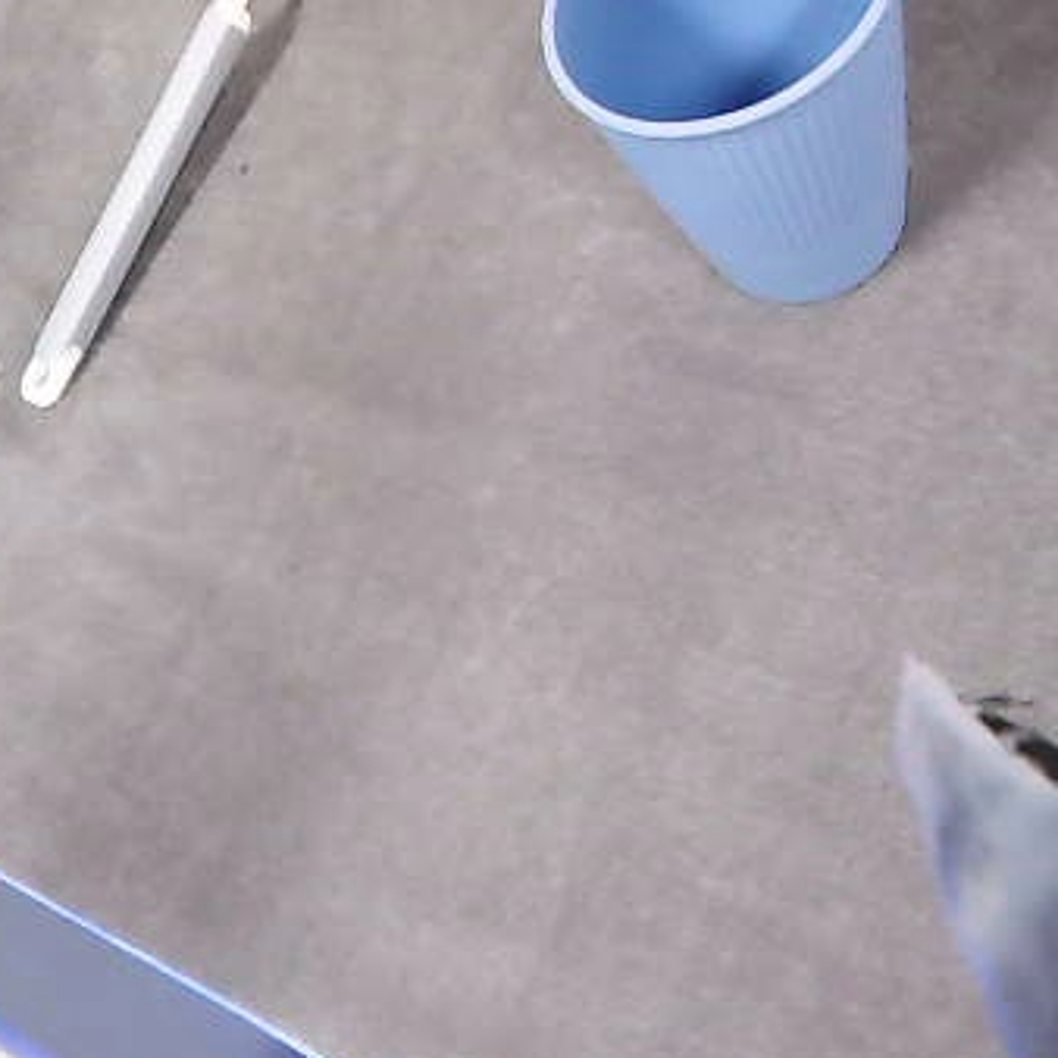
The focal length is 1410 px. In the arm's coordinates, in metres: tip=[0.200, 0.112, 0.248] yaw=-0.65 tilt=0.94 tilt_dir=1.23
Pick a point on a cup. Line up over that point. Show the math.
Cup: pixel (724, 10)
Going straight down, the gripper lands at: (822, 1034)
Gap right in the picture: about 0.018 m (as if seen from straight overhead; perspective puts the point's pixel left of the landing spot)
Gap up in the picture: about 0.245 m
Picture right, in the arm's axes = (cos(yaw), sin(yaw)) = (cos(-0.65), sin(-0.65)) = (0.796, -0.605)
Picture up, in the arm's axes = (-sin(yaw), cos(yaw)) = (0.605, 0.796)
Move = gap right * picture right + gap up * picture up = 0.018 * (0.796, -0.605) + 0.245 * (0.605, 0.796) = (0.163, 0.184) m
New position = tip + move = (0.200, 0.112) + (0.163, 0.184) = (0.363, 0.296) m
Distance to move = sqrt(0.163^2 + 0.184^2) = 0.246 m
Lined up before moving (within 0.02 m)? 0.246 >= 0.02, so no
